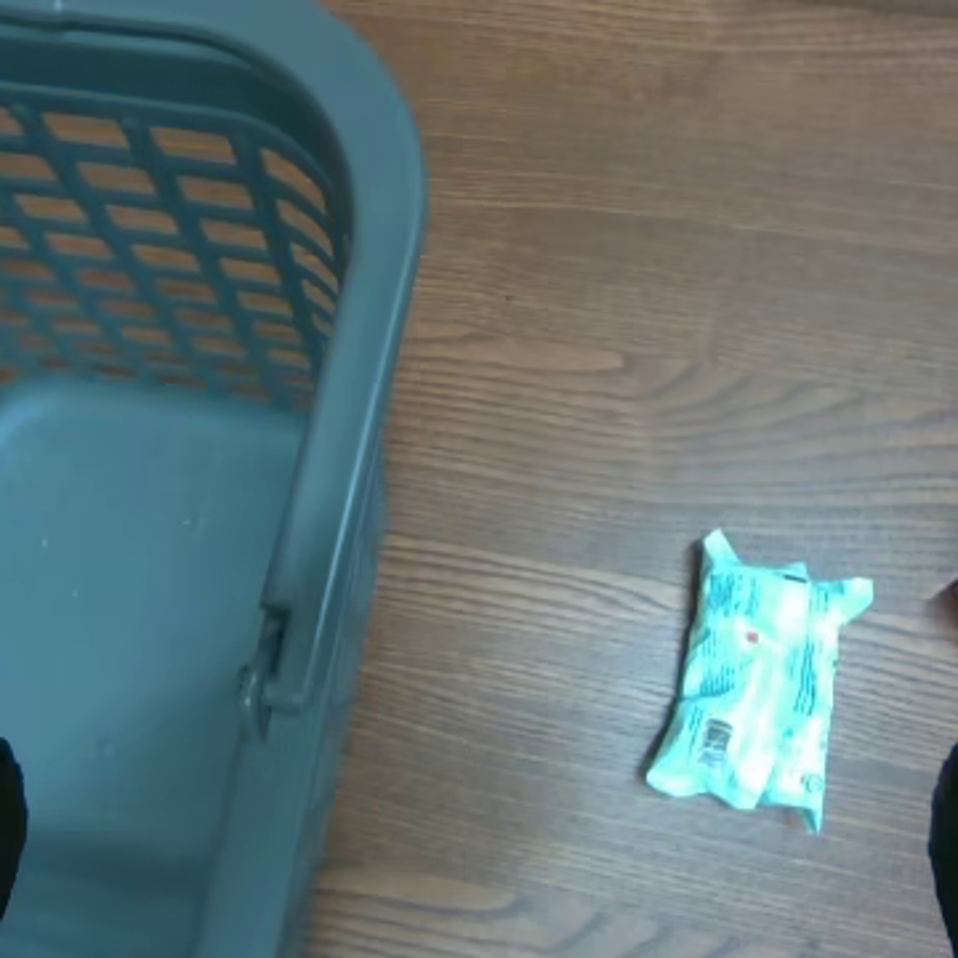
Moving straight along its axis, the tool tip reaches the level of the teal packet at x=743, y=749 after 23.3cm.
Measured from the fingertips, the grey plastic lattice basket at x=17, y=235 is 31.4cm away.
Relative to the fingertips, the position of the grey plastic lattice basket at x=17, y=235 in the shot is higher.
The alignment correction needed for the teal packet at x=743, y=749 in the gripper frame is 12.8cm to the right and 21.4cm down.
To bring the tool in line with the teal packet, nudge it right.
